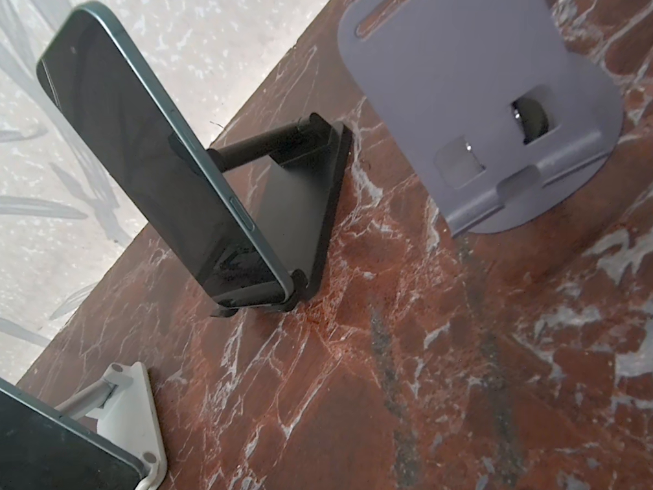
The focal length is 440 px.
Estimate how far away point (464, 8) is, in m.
0.134
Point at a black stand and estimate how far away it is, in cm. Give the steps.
Location: (308, 147)
Edges: (275, 129), (325, 267)
Size in pixels = sqrt((325 - 275)**2 + (267 - 129)**2) = 147 px
Physical size ~ 8.8 cm
Depth = focal length * physical size / size in pixels = 440 * 8.8 / 147 = 26.3 cm
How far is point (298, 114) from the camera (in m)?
0.342
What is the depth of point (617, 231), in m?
0.158
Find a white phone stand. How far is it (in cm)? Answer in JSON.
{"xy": [117, 401], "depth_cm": 34.8}
